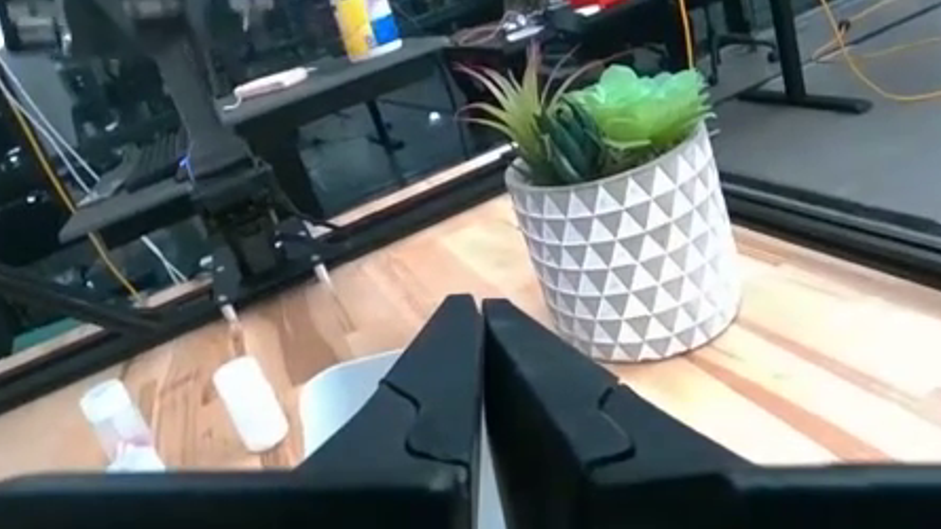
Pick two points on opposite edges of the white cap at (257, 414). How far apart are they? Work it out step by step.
Real size ≈ 7.0 cm
Edge pixels: (230, 361), (274, 448)
Apparent size = √((274 − 230)² + (448 − 361)²) = 97 px
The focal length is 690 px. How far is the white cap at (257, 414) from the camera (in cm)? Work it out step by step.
Distance = focal length × real size ÷ apparent size = 690 × 7.0 ÷ 97 = 49.8 cm
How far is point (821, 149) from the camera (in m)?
2.73
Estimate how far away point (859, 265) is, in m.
0.45
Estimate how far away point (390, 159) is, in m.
3.69
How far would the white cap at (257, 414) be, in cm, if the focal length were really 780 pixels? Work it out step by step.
Distance = focal length × real size ÷ apparent size = 780 × 7.0 ÷ 97 = 56.3 cm
